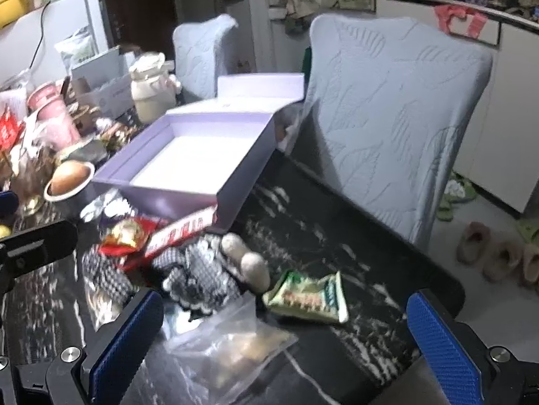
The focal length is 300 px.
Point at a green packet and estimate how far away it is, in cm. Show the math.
Pixel: (311, 296)
Opposite edges: (305, 320), (306, 275)
Size in the image = √((306 − 305)² + (320 − 275)²) = 45 px
True size ≈ 4.1 cm
Depth = focal length × true size / size in the image = 300 × 4.1 / 45 = 27.3 cm
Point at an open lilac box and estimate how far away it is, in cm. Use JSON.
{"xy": [190, 163], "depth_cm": 47.5}
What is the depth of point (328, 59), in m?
0.643
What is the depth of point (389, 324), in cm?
24.5
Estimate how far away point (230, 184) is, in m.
0.344
